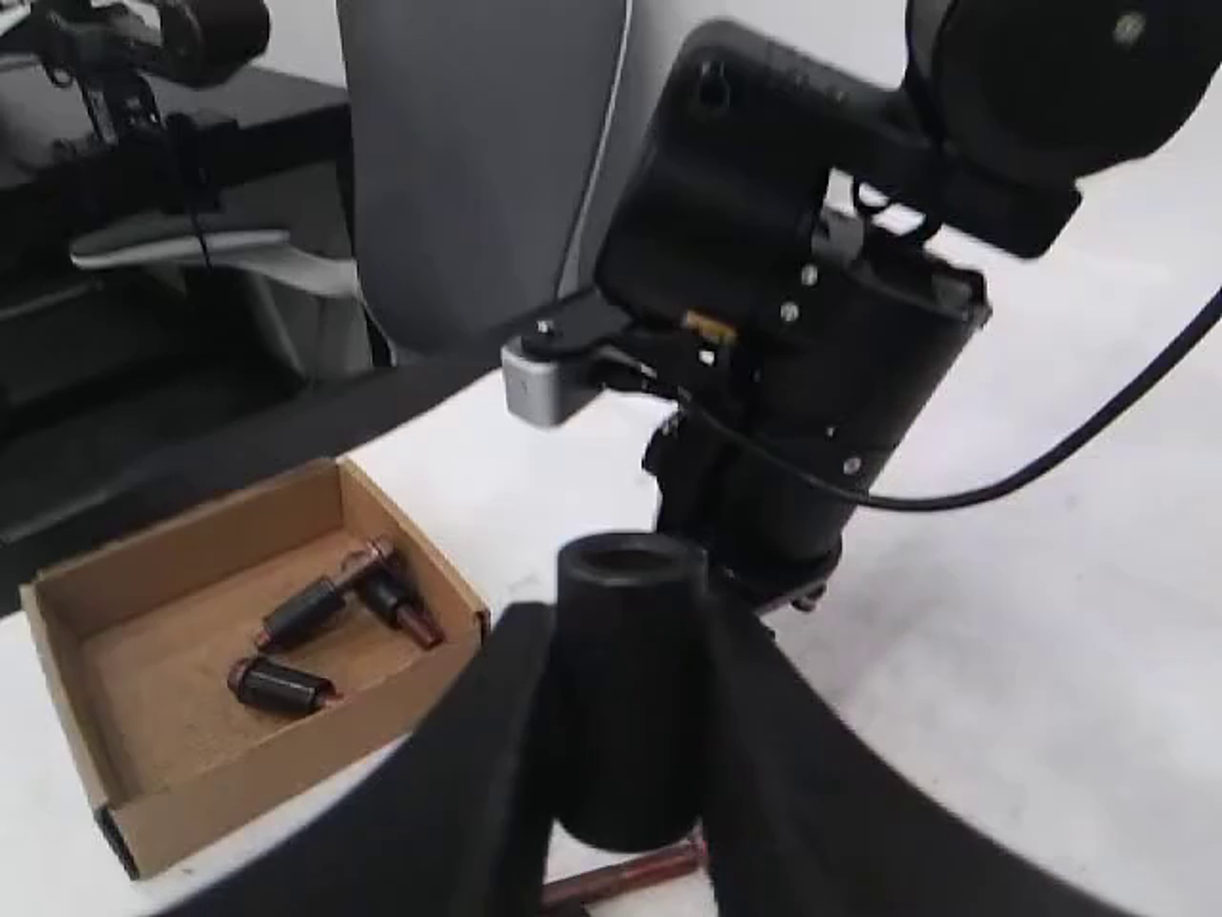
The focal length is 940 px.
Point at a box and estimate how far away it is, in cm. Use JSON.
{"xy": [115, 572], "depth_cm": 44.6}
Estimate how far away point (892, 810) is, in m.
0.072
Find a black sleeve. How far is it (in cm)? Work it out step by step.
Position in the image: (619, 707)
Opposite edges: (626, 533), (626, 853)
Size in the image = 853 - 533 = 320 px
True size ~ 3.6 cm
Distance = focal length * true size / size in the image = 940 * 3.6 / 320 = 10.6 cm
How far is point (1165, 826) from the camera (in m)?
0.334
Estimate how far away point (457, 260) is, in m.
1.104
